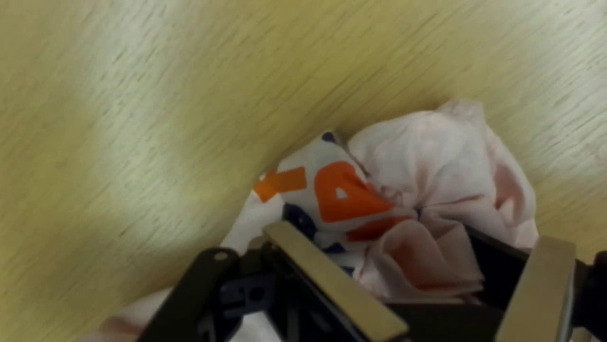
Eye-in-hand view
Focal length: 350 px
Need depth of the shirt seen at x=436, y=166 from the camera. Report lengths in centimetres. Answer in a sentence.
From the viewpoint of this photo, the shirt seen at x=436, y=166 is 13.4 cm away.

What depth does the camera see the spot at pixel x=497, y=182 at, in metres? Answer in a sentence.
Seen from the camera, the spot at pixel x=497, y=182 lies at a depth of 0.140 m.

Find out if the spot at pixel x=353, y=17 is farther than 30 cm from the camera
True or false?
false

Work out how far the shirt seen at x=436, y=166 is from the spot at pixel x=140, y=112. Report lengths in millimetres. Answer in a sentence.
A string stretched from the shirt seen at x=436, y=166 to the spot at pixel x=140, y=112 would measure 137 mm.

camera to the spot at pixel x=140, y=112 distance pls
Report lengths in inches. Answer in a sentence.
The distance between the lens and the spot at pixel x=140, y=112 is 6.6 in.

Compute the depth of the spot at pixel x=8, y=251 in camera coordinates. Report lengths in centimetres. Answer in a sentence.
The range from the camera to the spot at pixel x=8, y=251 is 20.5 cm.

